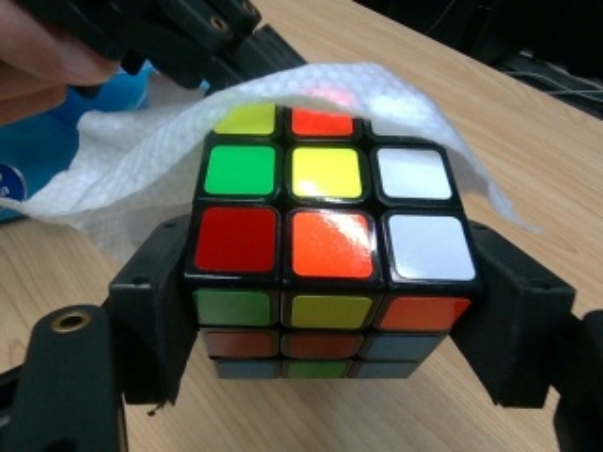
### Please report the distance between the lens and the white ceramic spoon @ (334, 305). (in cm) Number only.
no white ceramic spoon visible

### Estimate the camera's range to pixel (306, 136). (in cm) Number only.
8.3

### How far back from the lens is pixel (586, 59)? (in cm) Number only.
181.3

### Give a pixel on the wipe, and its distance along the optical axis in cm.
(144, 161), 9.8 centimetres

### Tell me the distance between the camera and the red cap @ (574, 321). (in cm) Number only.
not in frame

